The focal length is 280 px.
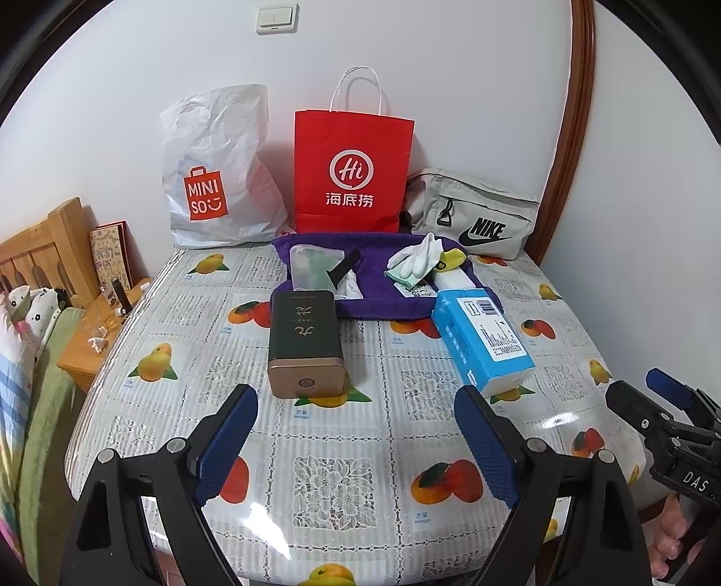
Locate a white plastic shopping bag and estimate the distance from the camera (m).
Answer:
(216, 171), 0.389 m

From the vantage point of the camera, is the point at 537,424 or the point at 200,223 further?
the point at 200,223

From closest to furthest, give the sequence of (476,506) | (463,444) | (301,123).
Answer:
(476,506) → (463,444) → (301,123)

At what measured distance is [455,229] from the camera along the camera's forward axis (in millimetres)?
567

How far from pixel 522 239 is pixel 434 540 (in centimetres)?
66.1

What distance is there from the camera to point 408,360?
14.51 inches

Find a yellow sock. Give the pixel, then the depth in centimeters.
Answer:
[453, 259], 45.0 centimeters

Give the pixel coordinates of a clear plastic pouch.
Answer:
[312,267]

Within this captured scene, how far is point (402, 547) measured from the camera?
0.190 metres

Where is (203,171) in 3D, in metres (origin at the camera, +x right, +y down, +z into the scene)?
(-0.266, -0.248, 0.384)

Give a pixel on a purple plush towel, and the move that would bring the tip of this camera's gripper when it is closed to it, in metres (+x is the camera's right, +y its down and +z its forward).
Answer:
[383,307], offset (0.039, -0.043, 0.264)

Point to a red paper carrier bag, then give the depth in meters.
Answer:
[354,173], 0.497 meters

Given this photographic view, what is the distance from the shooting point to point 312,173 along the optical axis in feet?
1.621

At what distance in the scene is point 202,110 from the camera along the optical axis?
0.315 m

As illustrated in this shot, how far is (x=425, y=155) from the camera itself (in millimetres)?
590

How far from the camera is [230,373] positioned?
0.316 metres

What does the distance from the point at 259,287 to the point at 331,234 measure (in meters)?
0.183

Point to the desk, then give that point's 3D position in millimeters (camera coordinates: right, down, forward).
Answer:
(342, 478), at (-14, 164, 242)

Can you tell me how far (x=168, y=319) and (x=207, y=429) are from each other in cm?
38.1

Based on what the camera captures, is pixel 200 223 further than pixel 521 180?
No

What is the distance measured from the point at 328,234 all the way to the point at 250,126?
26.0 centimetres

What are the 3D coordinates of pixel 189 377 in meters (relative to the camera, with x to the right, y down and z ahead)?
(-0.211, 0.081, 0.301)

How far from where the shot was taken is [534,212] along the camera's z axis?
22.65 inches
